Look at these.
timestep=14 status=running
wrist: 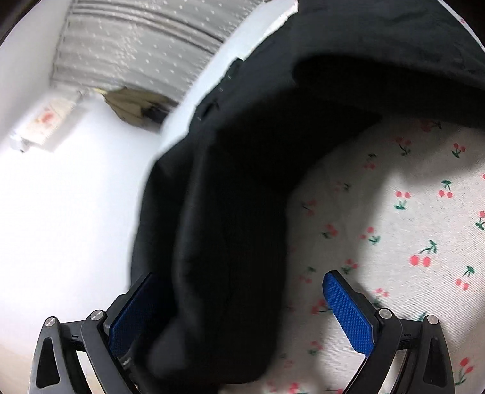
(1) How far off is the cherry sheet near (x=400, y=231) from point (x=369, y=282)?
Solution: 0.040 meters
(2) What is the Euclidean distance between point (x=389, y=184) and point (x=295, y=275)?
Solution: 0.107 meters
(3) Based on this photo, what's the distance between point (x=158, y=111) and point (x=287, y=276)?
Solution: 2.529 meters
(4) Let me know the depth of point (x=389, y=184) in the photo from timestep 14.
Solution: 0.113 meters
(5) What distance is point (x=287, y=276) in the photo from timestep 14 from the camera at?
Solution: 0.162 meters
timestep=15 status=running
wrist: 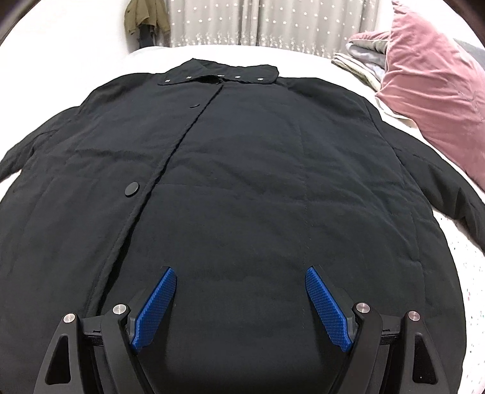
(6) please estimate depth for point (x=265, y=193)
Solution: 0.142 meters
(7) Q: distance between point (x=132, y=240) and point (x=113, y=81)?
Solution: 0.350 meters
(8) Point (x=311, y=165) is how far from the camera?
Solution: 0.163 meters
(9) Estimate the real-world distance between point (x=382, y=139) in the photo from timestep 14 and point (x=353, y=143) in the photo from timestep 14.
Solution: 0.028 meters
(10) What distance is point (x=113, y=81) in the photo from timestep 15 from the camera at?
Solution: 0.277 meters
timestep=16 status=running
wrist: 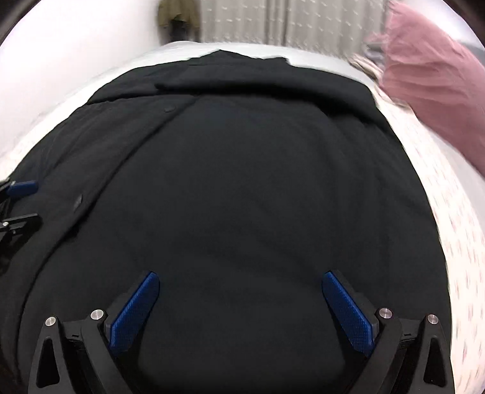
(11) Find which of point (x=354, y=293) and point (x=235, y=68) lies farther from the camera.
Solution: Point (x=235, y=68)
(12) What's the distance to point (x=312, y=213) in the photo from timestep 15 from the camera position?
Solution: 0.133 meters
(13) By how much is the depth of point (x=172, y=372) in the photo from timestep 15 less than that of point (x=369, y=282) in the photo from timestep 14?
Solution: 0.033 meters
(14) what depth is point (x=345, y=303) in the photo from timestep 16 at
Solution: 0.073 meters
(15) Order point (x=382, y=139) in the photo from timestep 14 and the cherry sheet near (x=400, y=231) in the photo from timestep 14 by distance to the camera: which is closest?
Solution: The cherry sheet near (x=400, y=231) in the photo from timestep 14
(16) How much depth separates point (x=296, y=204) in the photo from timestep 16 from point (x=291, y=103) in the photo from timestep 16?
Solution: 0.085 meters
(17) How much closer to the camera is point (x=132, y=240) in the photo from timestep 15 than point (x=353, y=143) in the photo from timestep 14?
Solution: 0.030 meters
